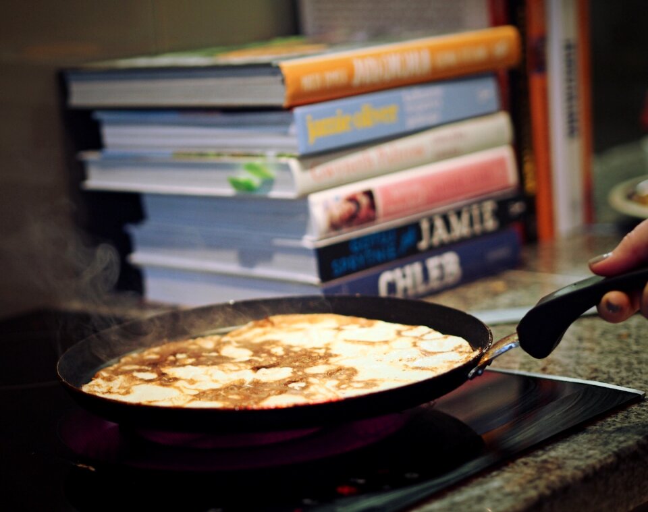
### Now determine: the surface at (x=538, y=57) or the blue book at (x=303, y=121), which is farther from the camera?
the surface at (x=538, y=57)

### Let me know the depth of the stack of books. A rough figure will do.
908 millimetres

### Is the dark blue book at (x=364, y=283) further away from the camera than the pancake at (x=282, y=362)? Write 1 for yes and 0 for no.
1

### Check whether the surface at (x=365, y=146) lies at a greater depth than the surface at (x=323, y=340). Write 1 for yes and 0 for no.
1

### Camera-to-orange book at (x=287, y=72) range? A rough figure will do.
880 millimetres

